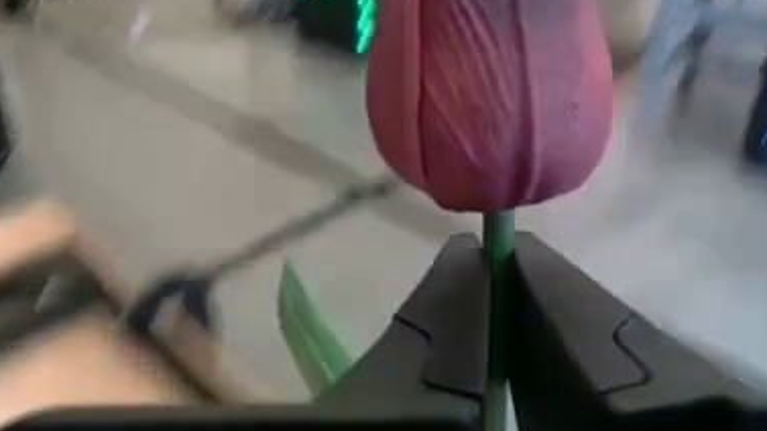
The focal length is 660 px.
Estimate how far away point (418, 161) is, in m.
0.090
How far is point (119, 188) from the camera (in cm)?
229.6
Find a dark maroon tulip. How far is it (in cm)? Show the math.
Position in the image: (489, 37)
Edge pixels: (375, 34), (603, 34)
Size in the image = 603 − 375 = 228 px
True size ≈ 3.2 cm
Distance = focal length × true size ÷ size in the image = 660 × 3.2 ÷ 228 = 9.3 cm
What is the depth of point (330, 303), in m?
1.799
